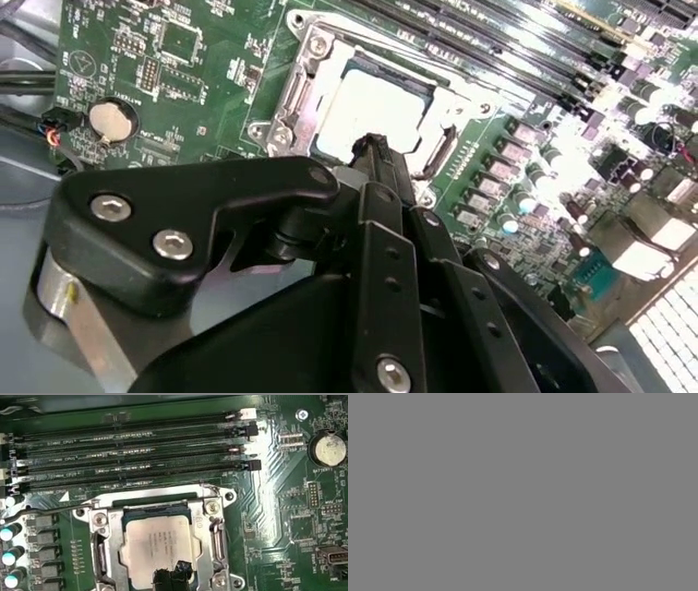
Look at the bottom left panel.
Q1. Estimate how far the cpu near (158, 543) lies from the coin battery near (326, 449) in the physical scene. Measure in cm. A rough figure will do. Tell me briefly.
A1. Roughly 12 centimetres.

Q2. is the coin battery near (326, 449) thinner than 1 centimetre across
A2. Nope

